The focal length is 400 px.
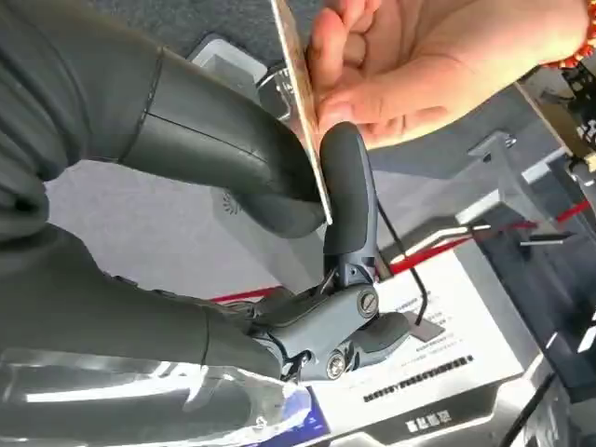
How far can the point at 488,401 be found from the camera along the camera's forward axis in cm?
489.2

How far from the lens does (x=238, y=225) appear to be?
1248mm

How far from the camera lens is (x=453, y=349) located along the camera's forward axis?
5.200m

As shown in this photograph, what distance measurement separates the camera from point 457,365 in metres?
5.157

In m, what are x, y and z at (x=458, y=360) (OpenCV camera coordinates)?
(2.126, 1.820, 5.157)

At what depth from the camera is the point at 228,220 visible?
127.3 centimetres

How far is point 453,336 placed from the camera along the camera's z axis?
5.210m

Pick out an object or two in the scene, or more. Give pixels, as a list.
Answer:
- thin card (300, 94)

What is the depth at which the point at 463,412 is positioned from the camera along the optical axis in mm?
5067

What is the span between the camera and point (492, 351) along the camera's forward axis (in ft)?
16.159

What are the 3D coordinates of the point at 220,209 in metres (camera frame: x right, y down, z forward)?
(-0.242, -0.042, 1.294)
